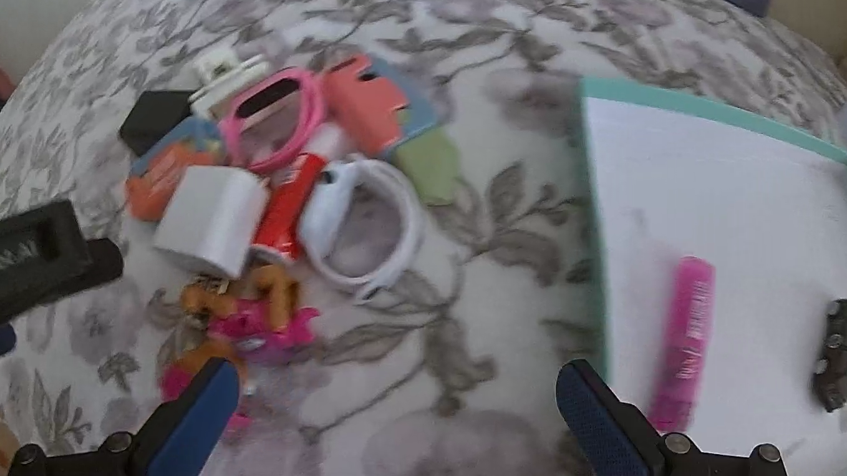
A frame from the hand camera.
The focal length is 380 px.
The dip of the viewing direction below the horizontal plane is 66°.
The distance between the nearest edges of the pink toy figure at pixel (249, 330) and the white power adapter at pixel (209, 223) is 1 centimetre.
